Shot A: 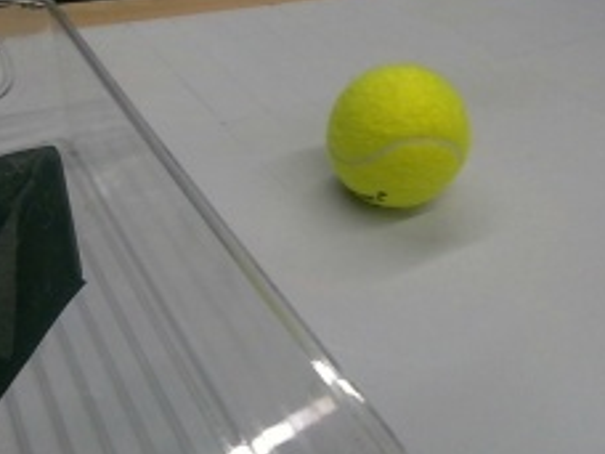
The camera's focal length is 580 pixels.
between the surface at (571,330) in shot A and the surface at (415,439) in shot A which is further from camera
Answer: My answer is the surface at (571,330) in shot A.
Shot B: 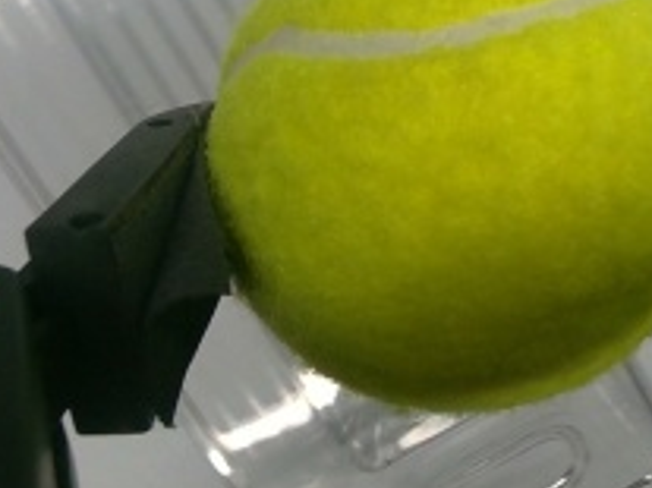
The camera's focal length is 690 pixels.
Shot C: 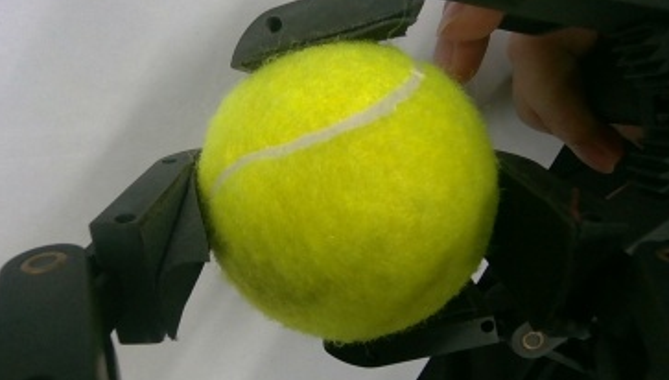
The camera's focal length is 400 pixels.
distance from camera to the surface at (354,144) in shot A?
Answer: 9.9 inches or so.
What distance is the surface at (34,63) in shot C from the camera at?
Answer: Maybe 5.4 inches.
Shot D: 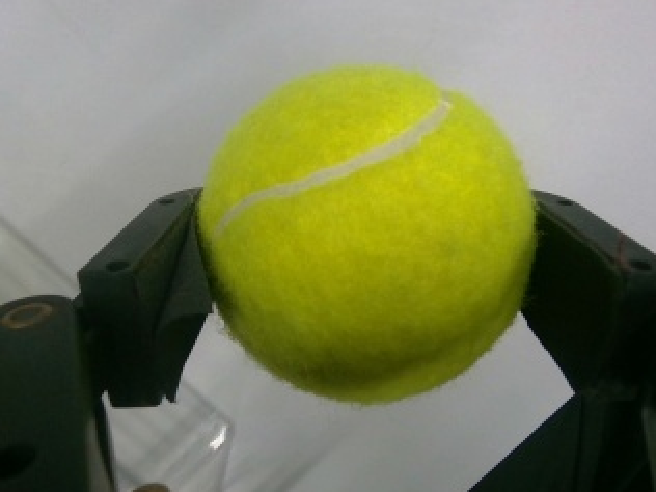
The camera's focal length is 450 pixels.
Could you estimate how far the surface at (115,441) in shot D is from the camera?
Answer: It's about 8.5 inches away.
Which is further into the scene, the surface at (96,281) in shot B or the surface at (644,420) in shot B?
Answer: The surface at (644,420) in shot B is more distant.
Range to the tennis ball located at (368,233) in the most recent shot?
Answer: Close to 2.6 inches.
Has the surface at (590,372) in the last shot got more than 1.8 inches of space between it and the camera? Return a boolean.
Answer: true
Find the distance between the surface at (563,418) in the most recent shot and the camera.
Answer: About 9.1 inches from the camera.
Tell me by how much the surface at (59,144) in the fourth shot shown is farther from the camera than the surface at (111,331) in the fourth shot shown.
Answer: The surface at (59,144) in the fourth shot shown is farther by 4.8 inches.
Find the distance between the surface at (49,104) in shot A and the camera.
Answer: I'd say 10.9 inches.
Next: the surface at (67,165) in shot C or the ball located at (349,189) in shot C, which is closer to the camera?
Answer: The nearer one is the ball located at (349,189) in shot C.
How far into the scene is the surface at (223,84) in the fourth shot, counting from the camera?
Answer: The surface at (223,84) in the fourth shot sits about 7.7 inches away.
